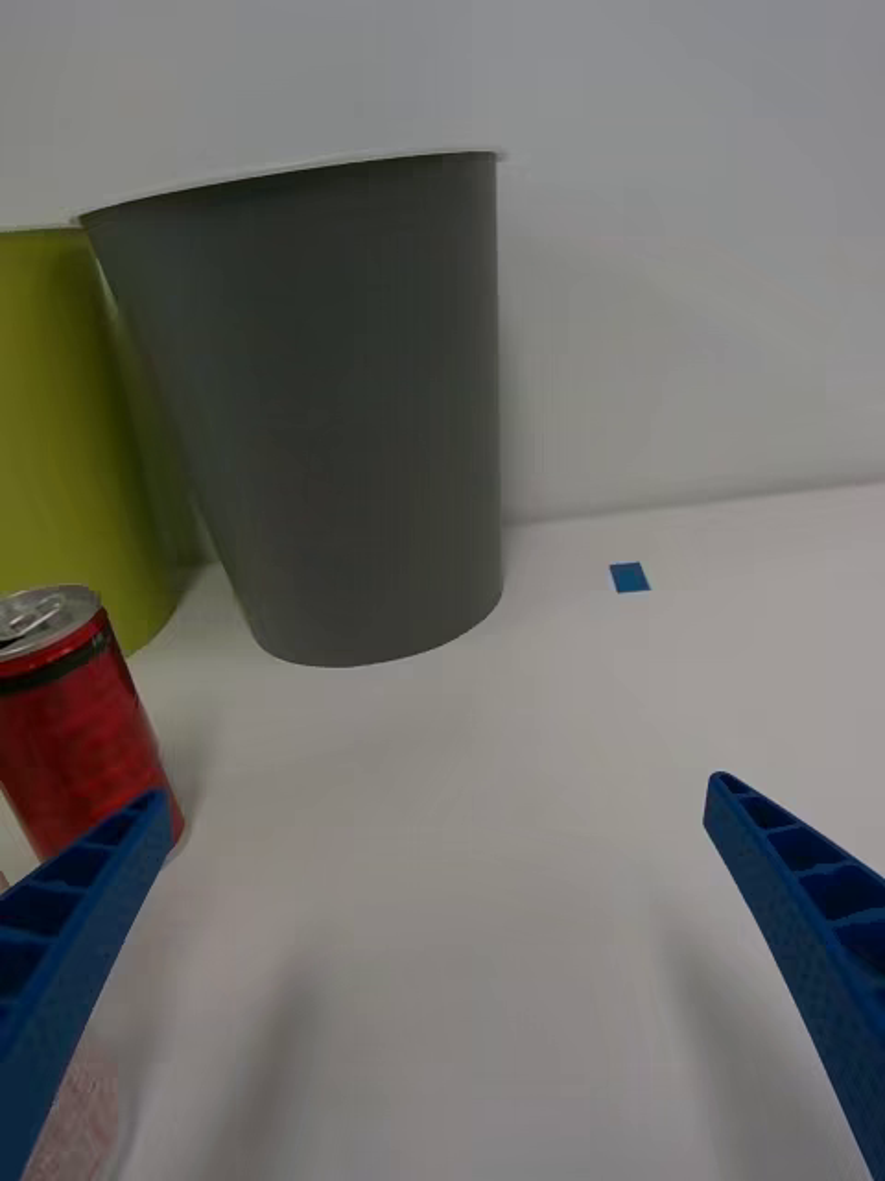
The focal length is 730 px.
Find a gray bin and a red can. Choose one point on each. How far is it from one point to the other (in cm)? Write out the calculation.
Gray bin: pixel (332, 408), depth: about 31.4 cm
Red can: pixel (70, 729), depth: about 23.3 cm
Offset across the image: about 14.4 cm
Depth offset = 31.4 - 23.3 = 8.1 cm
Distance = sqrt(offset across the image^2 + depth offset^2) = sqrt(14.4^2 + 8.1^2) = 16.5 cm
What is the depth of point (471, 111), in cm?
40.2
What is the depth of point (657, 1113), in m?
0.177
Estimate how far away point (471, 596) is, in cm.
39.5
